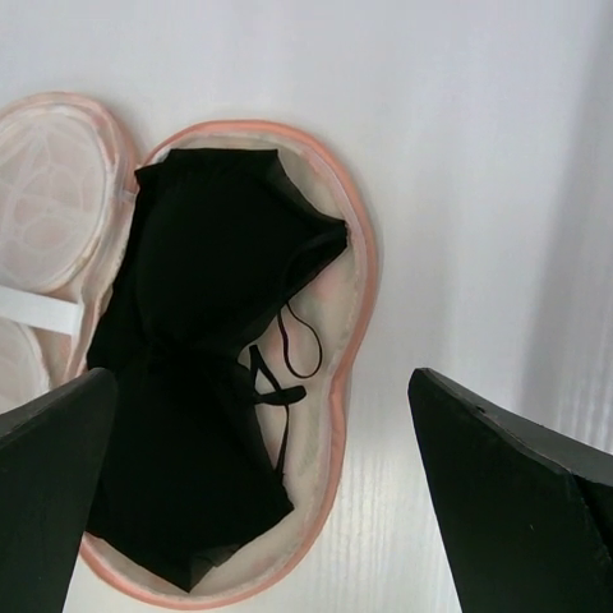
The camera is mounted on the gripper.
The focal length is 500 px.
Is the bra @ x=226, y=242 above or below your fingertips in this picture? In the picture, the bra @ x=226, y=242 is above the fingertips.
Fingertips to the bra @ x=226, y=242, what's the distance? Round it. The gap is 18 centimeters.
